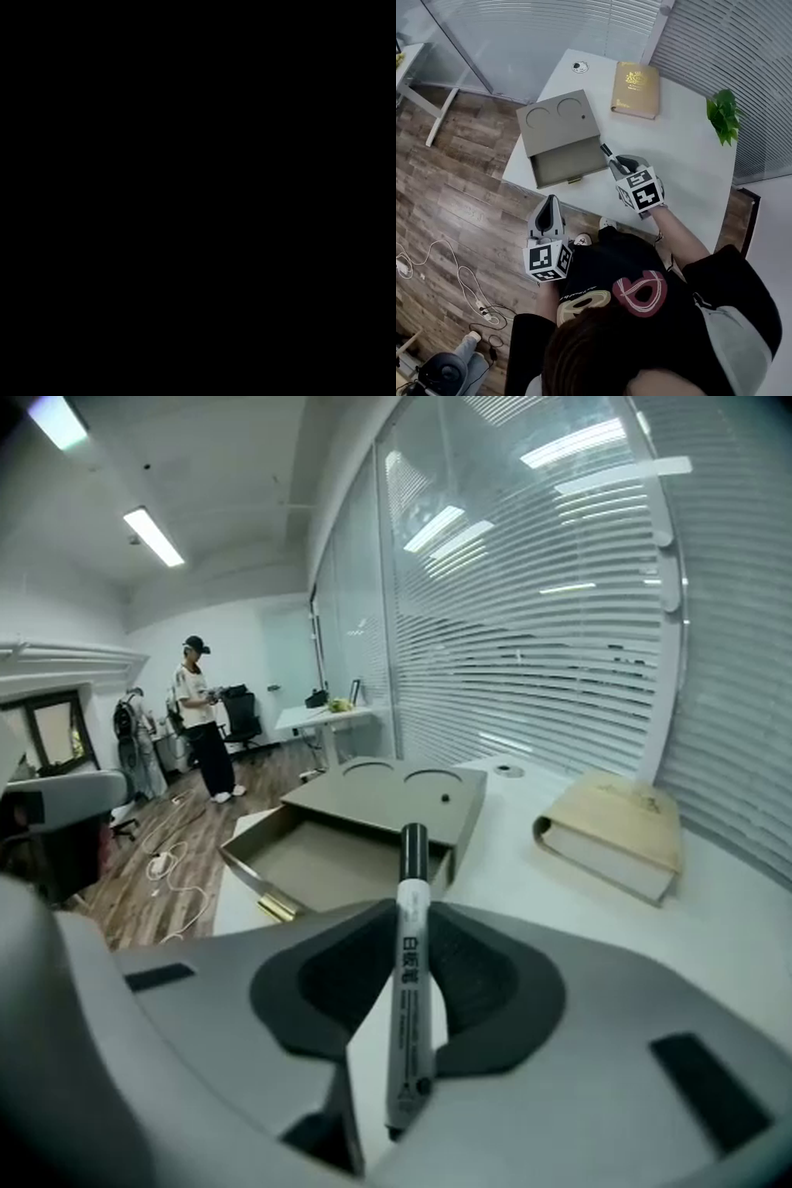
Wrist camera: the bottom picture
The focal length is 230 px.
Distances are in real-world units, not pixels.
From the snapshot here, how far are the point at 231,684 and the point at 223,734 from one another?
78.4cm

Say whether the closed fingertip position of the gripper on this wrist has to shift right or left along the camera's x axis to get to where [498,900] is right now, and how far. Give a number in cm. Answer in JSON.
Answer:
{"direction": "right", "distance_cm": 9.1}

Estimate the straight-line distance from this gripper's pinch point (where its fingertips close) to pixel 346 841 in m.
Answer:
0.19

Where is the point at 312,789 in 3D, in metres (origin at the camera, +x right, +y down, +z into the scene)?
(-0.117, -0.003, 0.322)

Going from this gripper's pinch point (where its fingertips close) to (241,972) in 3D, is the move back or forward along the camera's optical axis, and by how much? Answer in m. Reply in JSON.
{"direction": "back", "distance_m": 0.057}

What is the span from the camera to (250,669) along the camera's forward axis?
3.13 m

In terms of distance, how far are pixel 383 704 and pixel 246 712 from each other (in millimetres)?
3026

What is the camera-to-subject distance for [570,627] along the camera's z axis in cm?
31.6

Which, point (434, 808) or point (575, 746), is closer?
point (434, 808)

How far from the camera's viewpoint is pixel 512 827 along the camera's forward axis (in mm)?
285

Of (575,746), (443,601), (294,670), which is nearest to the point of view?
(575,746)

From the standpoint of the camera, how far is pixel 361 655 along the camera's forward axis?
4.767 ft

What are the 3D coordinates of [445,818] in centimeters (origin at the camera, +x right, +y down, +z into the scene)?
(5.1, 2.8, 23.4)

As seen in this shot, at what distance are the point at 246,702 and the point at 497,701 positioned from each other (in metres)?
3.84

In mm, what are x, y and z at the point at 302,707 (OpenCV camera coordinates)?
(-885, -785, 2060)

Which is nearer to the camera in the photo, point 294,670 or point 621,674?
point 621,674

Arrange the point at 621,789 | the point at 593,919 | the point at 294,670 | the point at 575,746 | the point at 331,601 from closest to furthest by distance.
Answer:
the point at 593,919 → the point at 621,789 → the point at 575,746 → the point at 331,601 → the point at 294,670

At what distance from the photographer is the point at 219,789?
7.151 feet

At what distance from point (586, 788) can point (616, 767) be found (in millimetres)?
141

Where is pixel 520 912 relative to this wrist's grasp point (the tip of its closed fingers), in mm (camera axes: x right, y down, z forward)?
(107, 56, 70)

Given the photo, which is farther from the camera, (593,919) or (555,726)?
(555,726)

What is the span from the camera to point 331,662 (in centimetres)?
244.5

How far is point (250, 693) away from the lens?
3163 mm

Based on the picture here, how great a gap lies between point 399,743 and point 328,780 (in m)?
0.94

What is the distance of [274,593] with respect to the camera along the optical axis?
9.205 feet

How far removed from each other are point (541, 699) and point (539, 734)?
0.08 m

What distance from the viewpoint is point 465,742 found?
732 millimetres
